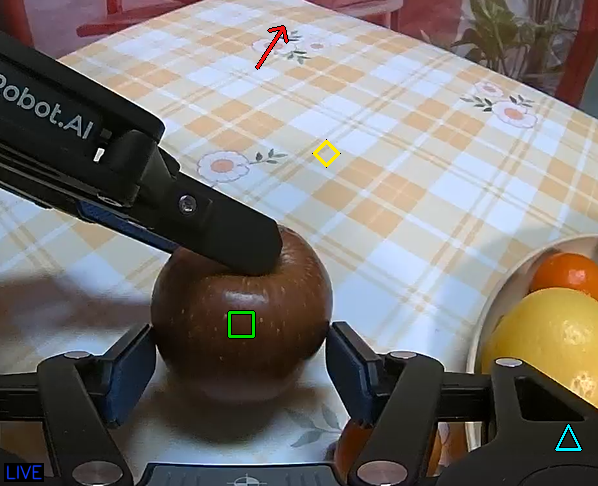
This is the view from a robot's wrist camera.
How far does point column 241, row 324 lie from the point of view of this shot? about 12.1 centimeters
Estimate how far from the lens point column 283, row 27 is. about 43.2 centimeters
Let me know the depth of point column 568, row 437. about 6.3 centimeters
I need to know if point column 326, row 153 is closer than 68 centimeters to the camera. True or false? true
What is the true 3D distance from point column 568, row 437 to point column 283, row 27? about 44.2 centimeters
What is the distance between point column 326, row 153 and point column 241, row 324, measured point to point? about 18.9 centimeters
